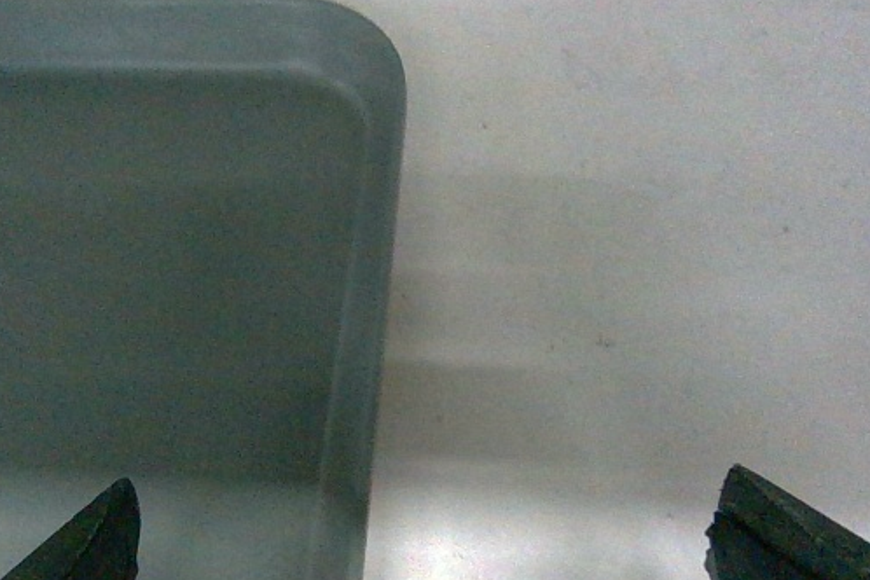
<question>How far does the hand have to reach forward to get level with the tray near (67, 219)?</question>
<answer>Roughly 79 mm ahead of the tips.</answer>
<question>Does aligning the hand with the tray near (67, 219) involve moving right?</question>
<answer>No.</answer>
